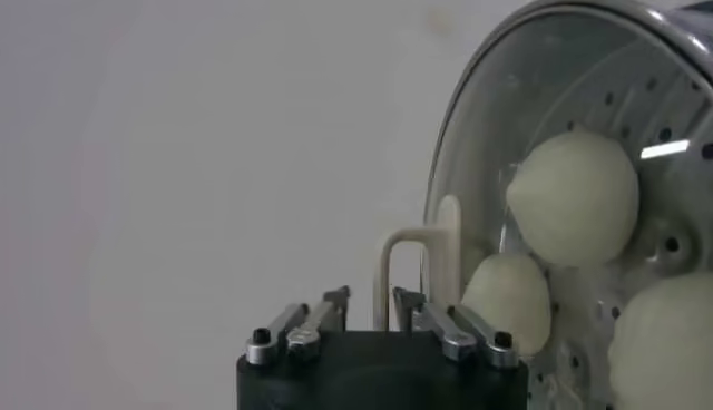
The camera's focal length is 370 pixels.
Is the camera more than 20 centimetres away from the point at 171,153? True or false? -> True
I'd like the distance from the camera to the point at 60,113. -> Around 56.7 centimetres
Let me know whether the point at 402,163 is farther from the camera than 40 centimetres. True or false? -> True
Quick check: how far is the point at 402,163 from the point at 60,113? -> Around 53.9 centimetres
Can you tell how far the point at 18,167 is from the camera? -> Around 56.4 centimetres
